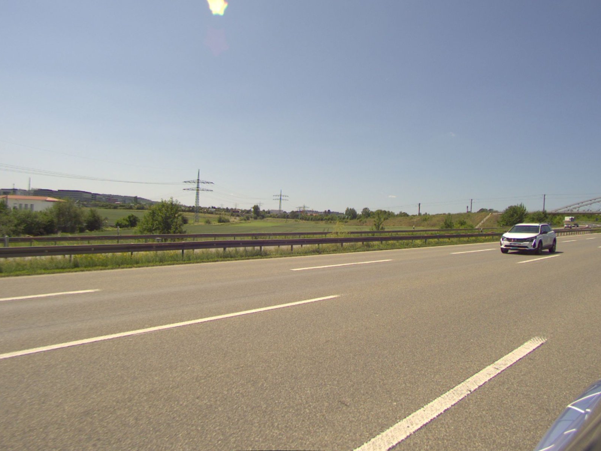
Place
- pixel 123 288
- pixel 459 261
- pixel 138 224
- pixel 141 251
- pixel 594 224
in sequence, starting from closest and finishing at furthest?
1. pixel 123 288
2. pixel 141 251
3. pixel 459 261
4. pixel 138 224
5. pixel 594 224

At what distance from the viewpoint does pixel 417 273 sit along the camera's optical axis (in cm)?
1151

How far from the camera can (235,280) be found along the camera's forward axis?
9752mm

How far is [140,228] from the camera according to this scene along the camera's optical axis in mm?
32116

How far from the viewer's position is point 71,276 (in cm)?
1024

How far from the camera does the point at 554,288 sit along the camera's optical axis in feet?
29.9

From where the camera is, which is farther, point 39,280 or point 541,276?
point 541,276

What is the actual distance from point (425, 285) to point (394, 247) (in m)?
14.6

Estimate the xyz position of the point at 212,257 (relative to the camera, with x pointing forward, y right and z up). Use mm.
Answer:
(15308, -3673, -1286)

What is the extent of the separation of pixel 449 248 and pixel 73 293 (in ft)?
69.9

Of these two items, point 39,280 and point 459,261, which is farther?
point 459,261

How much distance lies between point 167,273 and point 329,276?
15.7ft

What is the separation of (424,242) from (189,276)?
20.5 m

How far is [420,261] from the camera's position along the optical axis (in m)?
15.3

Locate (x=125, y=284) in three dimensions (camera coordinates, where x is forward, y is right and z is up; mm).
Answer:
(8939, -4292, -1390)

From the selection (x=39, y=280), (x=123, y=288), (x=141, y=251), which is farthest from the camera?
(x=141, y=251)

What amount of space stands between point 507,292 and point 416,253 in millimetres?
11002

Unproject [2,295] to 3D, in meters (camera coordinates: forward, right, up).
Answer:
(7.31, -6.10, -1.38)

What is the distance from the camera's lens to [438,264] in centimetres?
1430

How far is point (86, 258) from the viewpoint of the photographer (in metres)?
12.0

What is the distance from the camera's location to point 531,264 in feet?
48.0

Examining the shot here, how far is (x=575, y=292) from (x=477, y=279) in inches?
88.0

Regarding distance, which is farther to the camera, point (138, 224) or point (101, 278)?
point (138, 224)
